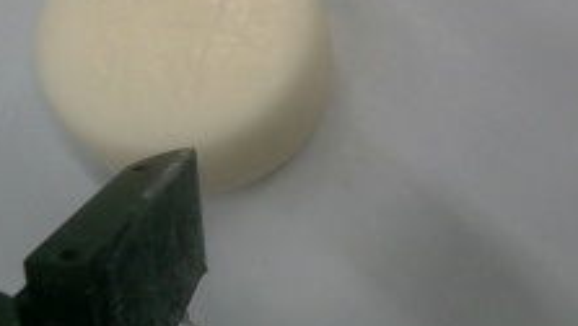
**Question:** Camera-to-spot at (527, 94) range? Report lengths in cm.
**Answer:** Roughly 14.1cm.

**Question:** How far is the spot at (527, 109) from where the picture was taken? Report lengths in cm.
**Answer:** Roughly 14.0cm.

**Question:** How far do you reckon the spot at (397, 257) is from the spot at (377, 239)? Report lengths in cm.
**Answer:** Roughly 0.7cm.

